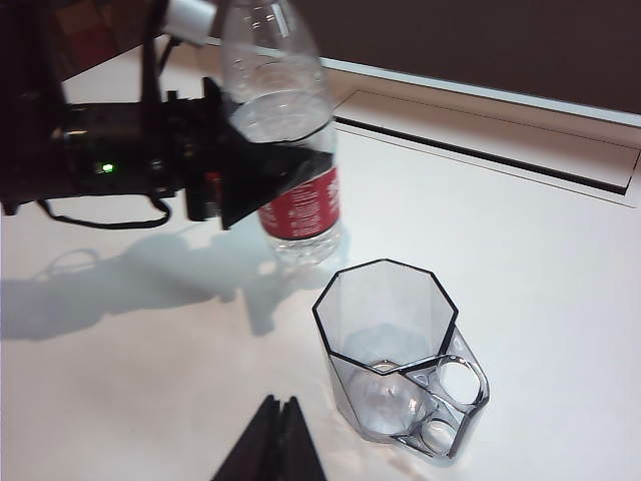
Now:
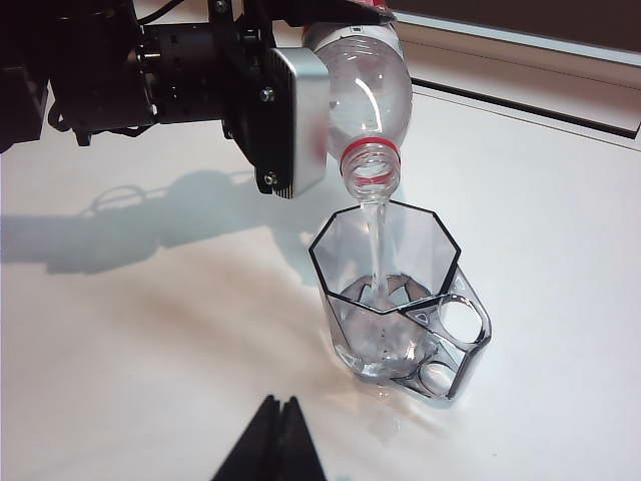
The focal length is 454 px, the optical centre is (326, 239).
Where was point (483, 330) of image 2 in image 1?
[481, 391]
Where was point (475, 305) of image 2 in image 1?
[473, 366]
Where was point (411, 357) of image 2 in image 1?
[412, 415]
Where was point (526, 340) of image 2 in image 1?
[524, 396]
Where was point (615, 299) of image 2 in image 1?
[610, 353]
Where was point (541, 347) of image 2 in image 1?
[539, 403]
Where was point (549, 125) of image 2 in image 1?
[539, 181]
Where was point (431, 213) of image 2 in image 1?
[429, 273]
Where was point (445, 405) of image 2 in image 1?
[446, 464]
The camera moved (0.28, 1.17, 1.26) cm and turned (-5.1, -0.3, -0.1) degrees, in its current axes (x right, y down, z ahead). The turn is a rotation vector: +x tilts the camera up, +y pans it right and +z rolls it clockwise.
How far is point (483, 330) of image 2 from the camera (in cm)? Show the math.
Same point in image 1: (481, 391)
Lens distortion: small
Without the rotation = (481, 391) rotated by (5.1, 0.3, 0.1) degrees = (479, 348)
Shift in y = 348 - 330 = 18 px
Pixels from centre = 348 - 239 = 109 px
Depth = (focal length · move down - pixels from centre · move ahead) / shift = (454 · 1.17 - 109 · 1.26) / 18 = (531.18 - 137.34) / 18 = 393.84 / 18 = 21.9 cm
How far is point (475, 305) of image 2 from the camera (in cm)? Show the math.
Same point in image 1: (473, 366)
Lens distortion: small
Without the rotation = (473, 366) rotated by (5.1, 0.3, 0.1) degrees = (472, 324)
Shift in y = 324 - 305 = 19 px
Pixels from centre = 324 - 239 = 85 px
Depth = (focal length · move down - pixels from centre · move ahead) / shift = (454 · 1.17 - 85 · 1.26) / 19 = (531.18 - 107.1) / 19 = 424.08 / 19 = 22.3 cm
